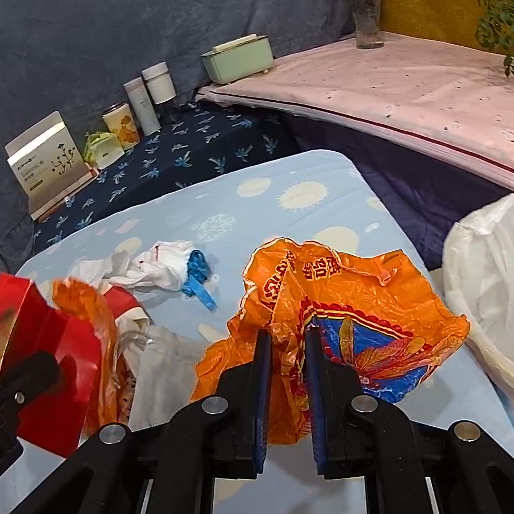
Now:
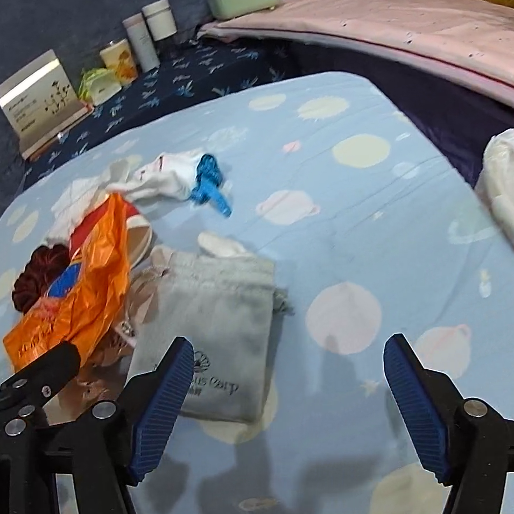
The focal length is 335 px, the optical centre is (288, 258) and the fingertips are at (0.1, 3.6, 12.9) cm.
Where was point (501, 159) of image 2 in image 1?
[462, 245]
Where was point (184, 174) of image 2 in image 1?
[176, 267]
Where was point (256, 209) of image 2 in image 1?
[239, 303]
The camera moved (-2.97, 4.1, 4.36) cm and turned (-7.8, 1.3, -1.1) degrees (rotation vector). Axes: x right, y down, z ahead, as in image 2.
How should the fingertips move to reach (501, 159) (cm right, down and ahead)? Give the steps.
Match in image 1: (462, 245)
Lens distortion: too large to triangulate
Depth by eye ≈ 24.3 cm
Right of the camera ≈ 18.8 cm
Down from the camera ≈ -8.8 cm
Offset = (right, down, depth) - fingertips = (18.8, -8.8, 24.3) - (0.1, 3.6, 12.9) = (18.7, -12.4, 11.4) cm
If I closed now, would that point be between the fingertips? no
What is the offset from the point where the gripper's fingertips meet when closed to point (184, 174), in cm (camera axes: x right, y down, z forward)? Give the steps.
Match in image 1: (176, 267)
Lens distortion: too large to triangulate
Depth by eye ≈ 30.9 cm
Right of the camera ≈ -10.2 cm
Down from the camera ≈ -8.3 cm
Offset = (right, down, depth) - fingertips = (-10.2, -8.3, 30.9) - (0.1, 3.6, 12.9) = (-10.3, -11.9, 18.0) cm
If I closed now, would that point be between the fingertips? no
